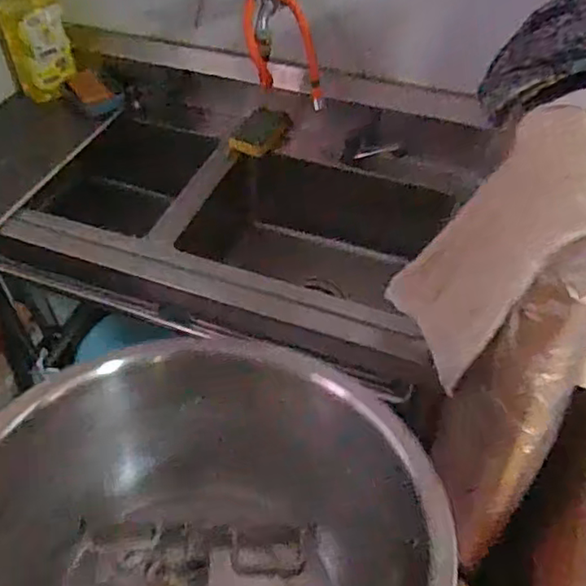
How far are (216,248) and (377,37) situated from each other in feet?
1.70

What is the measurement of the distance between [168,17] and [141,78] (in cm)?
13.4

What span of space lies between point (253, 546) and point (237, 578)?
0.03 meters

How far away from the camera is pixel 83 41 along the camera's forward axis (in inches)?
48.34

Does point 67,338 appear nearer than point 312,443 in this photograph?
No

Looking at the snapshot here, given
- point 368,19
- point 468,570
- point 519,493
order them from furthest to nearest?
point 368,19 → point 468,570 → point 519,493

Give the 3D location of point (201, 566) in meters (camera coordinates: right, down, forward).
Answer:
(-0.093, 0.277, 0.606)

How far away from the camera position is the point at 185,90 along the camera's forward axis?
1.28m

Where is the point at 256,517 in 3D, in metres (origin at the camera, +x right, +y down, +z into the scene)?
(-0.038, 0.235, 0.630)

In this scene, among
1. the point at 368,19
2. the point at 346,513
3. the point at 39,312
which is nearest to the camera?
the point at 346,513

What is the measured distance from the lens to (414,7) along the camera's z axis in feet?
3.62

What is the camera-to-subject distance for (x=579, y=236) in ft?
1.57

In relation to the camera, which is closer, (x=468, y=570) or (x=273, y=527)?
(x=273, y=527)

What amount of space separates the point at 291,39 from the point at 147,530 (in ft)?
2.99

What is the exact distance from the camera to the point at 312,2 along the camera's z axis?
1.12 m

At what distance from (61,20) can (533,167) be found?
1.02m

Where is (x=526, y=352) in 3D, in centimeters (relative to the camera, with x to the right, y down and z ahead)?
(22.2, 5.7, 58.6)

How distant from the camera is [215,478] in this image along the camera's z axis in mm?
636

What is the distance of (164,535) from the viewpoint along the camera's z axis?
61.0 cm

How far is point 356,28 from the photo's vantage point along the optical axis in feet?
3.73

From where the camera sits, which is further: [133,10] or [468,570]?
[133,10]

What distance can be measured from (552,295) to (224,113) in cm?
94.5

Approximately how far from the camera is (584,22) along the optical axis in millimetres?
597
